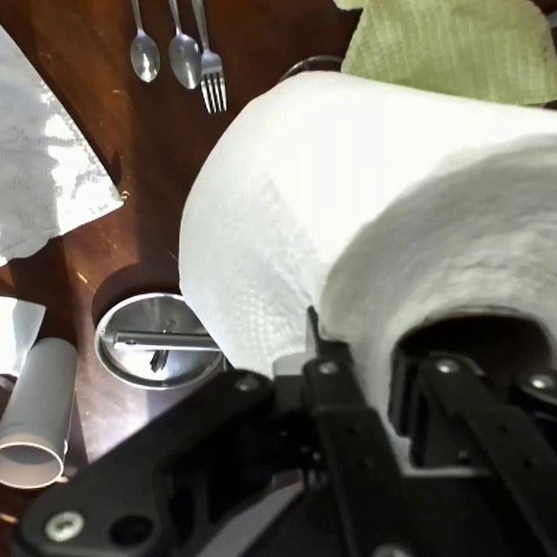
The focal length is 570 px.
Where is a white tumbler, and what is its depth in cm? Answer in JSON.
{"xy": [24, 461], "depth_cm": 72.0}
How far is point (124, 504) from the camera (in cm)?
8.7
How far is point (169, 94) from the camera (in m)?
0.631
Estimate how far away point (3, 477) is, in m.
0.701
